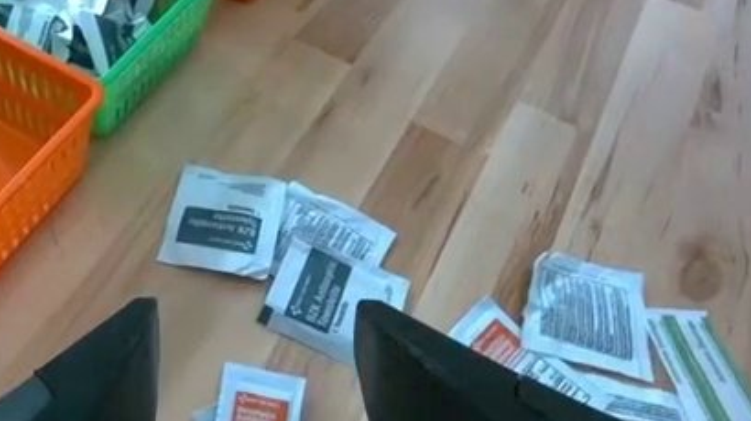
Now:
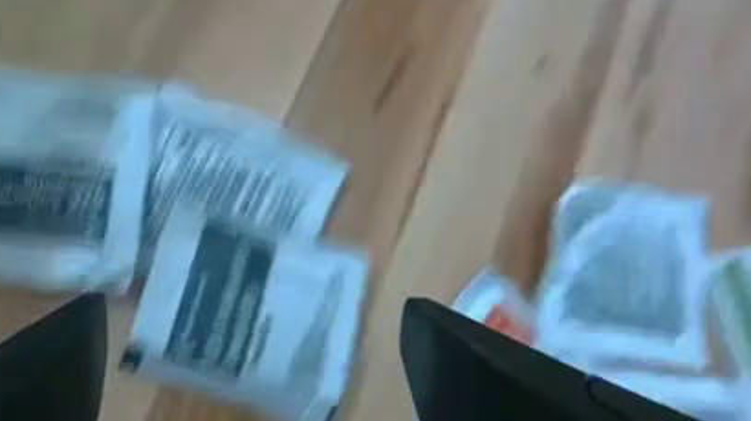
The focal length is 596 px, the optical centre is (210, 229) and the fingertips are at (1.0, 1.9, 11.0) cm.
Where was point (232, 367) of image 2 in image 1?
[323, 326]
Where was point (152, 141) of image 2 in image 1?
[284, 208]
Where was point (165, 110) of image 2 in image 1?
[291, 194]
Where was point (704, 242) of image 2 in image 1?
[644, 301]
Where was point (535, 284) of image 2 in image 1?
[521, 311]
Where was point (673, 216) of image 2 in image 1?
[619, 283]
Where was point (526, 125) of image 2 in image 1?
[515, 221]
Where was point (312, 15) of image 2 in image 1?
[377, 155]
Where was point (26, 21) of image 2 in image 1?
[219, 145]
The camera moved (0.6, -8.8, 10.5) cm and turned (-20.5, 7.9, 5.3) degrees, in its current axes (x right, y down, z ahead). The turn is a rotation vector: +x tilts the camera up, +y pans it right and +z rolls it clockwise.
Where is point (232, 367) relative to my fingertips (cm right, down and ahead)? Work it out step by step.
Same point in image 1: (323, 326)
Lens distortion: small
Corrected for the turn = (323, 326) rotated by (20.5, -7.9, -5.3) degrees = (238, 103)
Disparity in y = 103 - 367 = -264 px
Pixels from centre = 103 - 229 = -126 px
Depth = (focal length * move down - pixels from centre * move ahead) / disparity = (596 * (-8.8) - (-126) * 10.5) / (-264) = (-5244.8 - (-1323)) / (-264) = -3921.8 / (-264) = 14.9 cm
Right of the camera = (x - centre x) * depth / focal length = (232 - 210) * 14.9 / 596 = 0.6 cm
Down from the camera = (y - centre y) * depth / focal length = (367 - 229) * 14.9 / 596 = 3.5 cm
Offset = (right, down, depth) - fingertips = (0.6, 3.5, 14.9) - (1.0, 1.9, 11.0) = (-0.4, 1.6, 3.9) cm
Would the fingertips close on that exact spot? no
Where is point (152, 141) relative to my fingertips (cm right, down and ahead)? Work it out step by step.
Same point in image 1: (284, 208)
Lens distortion: small
Corrected for the turn = (284, 208) rotated by (20.5, -7.9, -5.3) degrees = (190, -21)
Disparity in y = -21 - 141 = -162 px
Pixels from centre = -21 - 229 = -250 px
Depth = (focal length * move down - pixels from centre * move ahead) / disparity = (596 * (-8.8) - (-250) * 10.5) / (-162) = (-5244.8 - (-2625)) / (-162) = -2619.8 / (-162) = 16.2 cm
Right of the camera = (x - centre x) * depth / focal length = (152 - 210) * 16.2 / 596 = -1.6 cm
Down from the camera = (y - centre y) * depth / focal length = (141 - 229) * 16.2 / 596 = -2.4 cm
Offset = (right, down, depth) - fingertips = (-1.6, -2.4, 16.2) - (1.0, 1.9, 11.0) = (-2.6, -4.3, 5.2) cm
Would the fingertips close on that exact spot? no
